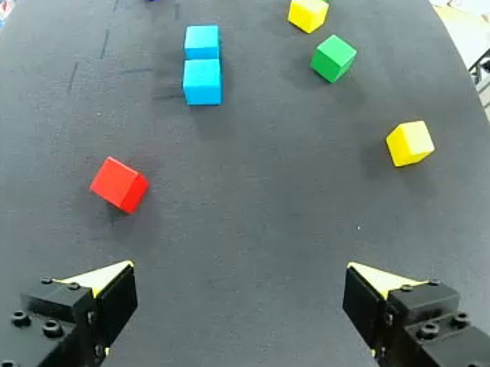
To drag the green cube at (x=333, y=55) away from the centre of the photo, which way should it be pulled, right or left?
Right.
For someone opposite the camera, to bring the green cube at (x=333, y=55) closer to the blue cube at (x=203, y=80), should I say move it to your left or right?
Right.
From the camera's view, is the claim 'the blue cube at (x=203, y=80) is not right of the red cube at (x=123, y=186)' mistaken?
Yes.
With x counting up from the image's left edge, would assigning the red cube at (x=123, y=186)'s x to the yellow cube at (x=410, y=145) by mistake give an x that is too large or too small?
Too small.
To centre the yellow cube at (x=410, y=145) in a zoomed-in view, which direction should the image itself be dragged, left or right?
Left.
